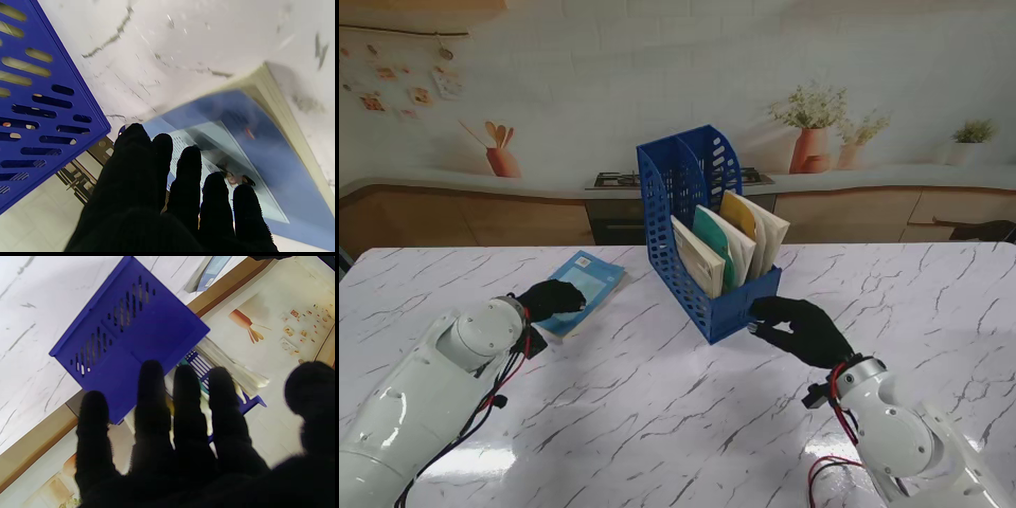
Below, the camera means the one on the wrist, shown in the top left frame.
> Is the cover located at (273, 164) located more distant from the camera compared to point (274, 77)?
yes
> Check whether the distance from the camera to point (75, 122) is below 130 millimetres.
no
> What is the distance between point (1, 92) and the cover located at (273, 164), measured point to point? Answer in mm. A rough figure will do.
Looks like 283 millimetres.
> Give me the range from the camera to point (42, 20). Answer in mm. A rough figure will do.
Around 232 millimetres.
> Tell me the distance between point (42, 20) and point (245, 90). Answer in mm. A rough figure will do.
approx 248 millimetres
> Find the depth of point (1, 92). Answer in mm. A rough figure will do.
225 millimetres from the camera.
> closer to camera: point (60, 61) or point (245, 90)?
Point (245, 90) is closest.
